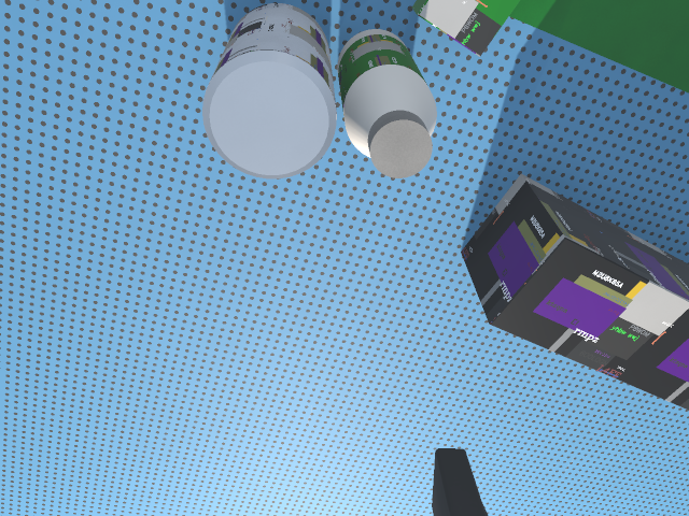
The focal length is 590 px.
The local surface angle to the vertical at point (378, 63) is 0°.
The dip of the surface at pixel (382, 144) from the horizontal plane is 0°.
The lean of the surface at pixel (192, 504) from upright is 90°.
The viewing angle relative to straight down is 34°.
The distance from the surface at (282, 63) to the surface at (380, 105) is 52 mm.
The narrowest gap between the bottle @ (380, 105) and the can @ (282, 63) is 6 mm.
